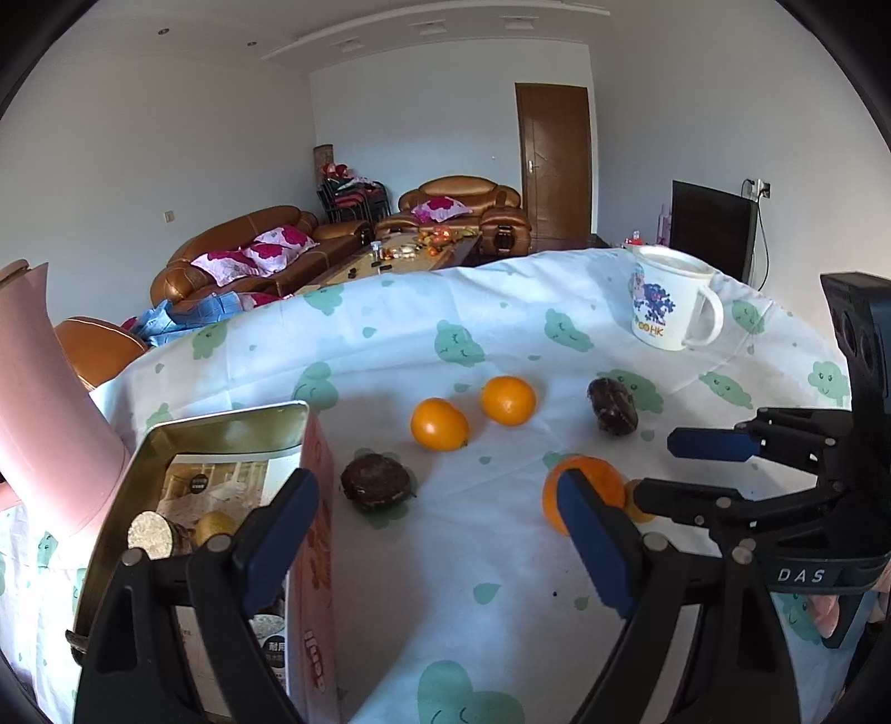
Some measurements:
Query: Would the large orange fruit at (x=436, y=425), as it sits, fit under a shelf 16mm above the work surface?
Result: no
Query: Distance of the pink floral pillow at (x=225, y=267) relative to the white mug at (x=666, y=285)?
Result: approximately 2360mm
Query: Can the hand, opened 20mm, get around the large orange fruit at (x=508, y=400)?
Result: no
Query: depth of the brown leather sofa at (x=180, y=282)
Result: approximately 1776mm
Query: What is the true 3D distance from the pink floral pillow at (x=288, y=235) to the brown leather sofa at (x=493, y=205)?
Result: approximately 2089mm
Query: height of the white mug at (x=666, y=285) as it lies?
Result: approximately 91mm
